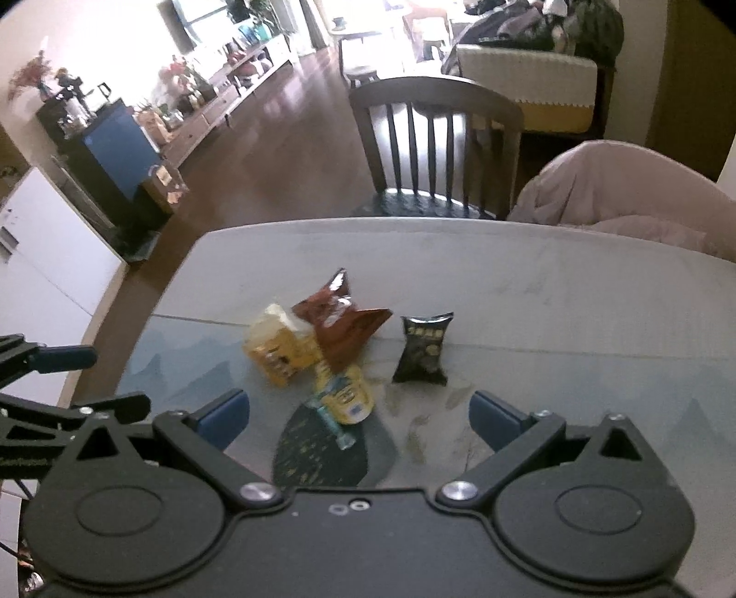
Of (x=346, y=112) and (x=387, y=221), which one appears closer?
(x=387, y=221)

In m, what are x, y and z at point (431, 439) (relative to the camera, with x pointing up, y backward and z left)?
(-0.123, -0.315, -0.070)

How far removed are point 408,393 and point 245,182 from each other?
82.09 inches

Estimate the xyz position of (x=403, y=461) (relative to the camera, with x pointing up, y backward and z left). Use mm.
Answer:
(-143, -310, -42)

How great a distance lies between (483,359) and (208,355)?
345mm

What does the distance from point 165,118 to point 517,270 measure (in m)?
2.777

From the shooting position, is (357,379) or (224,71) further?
(224,71)

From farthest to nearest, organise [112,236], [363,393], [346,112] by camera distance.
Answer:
[346,112] > [112,236] > [363,393]

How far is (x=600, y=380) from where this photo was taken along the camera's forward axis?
295mm

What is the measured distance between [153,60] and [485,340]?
3.214m

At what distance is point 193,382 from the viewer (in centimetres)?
41.2

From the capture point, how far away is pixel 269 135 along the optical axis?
2331 millimetres

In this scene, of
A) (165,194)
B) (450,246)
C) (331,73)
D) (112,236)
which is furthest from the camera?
(331,73)

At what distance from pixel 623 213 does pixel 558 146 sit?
4.625ft

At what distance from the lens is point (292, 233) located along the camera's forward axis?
50.8 centimetres

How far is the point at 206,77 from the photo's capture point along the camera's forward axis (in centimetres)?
239.9

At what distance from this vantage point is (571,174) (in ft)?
1.670

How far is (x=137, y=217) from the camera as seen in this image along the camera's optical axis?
1840 mm

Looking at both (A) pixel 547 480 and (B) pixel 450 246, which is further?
(B) pixel 450 246

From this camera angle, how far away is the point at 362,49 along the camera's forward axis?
268.9cm

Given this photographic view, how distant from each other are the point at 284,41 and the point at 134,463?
4520 millimetres

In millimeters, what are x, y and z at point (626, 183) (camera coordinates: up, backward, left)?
(231, -442, -475)

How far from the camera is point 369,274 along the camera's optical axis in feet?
1.424
